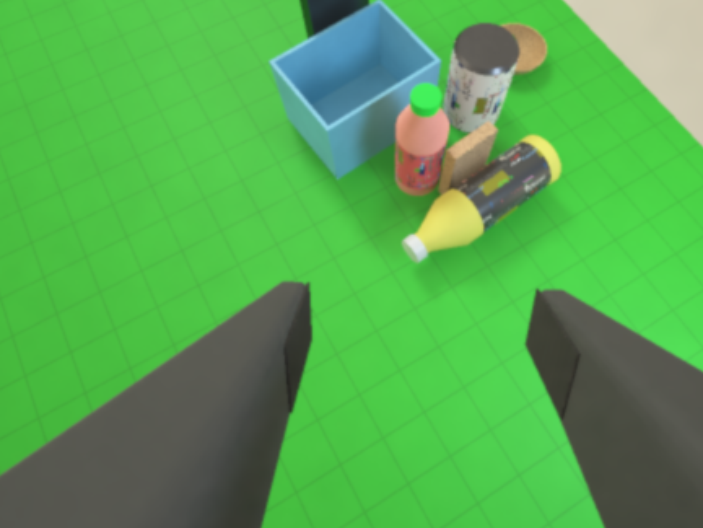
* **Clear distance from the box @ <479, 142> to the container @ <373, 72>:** 8.9cm
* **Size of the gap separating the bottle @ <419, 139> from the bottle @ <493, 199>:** 2.5cm
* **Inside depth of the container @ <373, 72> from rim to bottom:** 9.4cm
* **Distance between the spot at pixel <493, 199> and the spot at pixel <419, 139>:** 10.7cm
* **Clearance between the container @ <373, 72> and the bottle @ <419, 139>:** 3.0cm
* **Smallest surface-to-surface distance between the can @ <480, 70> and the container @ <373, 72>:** 1.5cm
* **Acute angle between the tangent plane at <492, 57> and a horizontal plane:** 0°
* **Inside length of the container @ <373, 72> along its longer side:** 14.7cm
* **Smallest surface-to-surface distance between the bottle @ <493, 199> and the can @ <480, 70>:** 5.1cm
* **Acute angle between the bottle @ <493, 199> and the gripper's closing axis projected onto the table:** 38°
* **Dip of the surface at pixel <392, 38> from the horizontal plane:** 90°
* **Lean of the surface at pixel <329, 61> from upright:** 0°
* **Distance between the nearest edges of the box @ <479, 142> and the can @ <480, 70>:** 4.6cm
